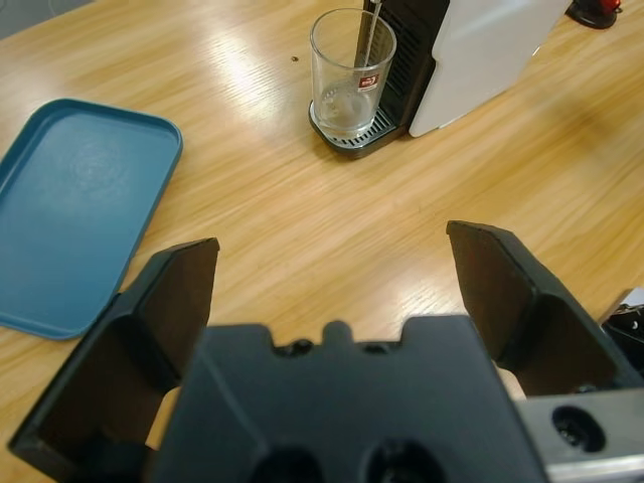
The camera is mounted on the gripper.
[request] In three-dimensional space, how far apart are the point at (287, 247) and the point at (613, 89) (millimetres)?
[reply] 519 mm
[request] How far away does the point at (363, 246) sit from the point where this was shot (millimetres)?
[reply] 306 mm
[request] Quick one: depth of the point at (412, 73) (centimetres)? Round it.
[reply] 27 cm
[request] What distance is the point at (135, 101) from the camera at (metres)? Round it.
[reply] 0.34 m
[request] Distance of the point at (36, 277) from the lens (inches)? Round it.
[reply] 11 in
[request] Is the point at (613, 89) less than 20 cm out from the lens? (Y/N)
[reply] N
